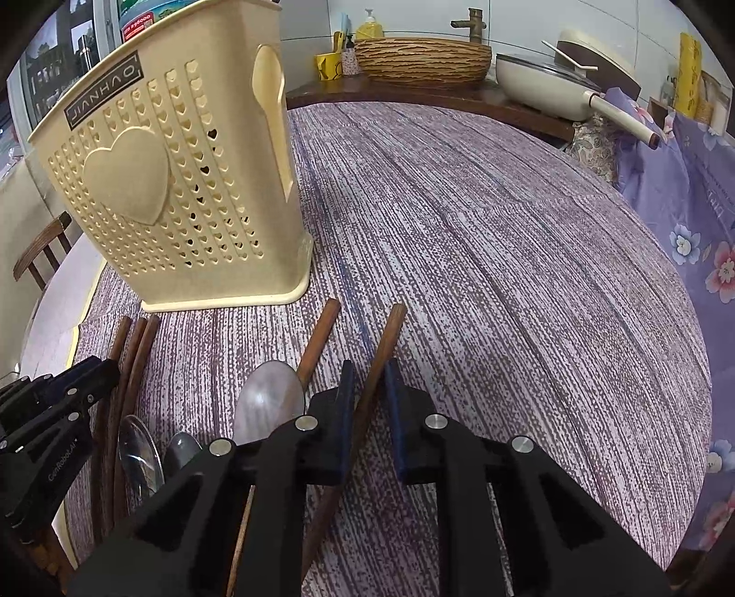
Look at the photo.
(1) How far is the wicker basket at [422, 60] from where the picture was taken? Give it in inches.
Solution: 18.4 inches
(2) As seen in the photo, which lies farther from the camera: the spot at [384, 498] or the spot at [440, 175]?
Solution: the spot at [440, 175]
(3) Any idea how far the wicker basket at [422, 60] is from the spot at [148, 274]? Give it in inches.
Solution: 26.5 inches
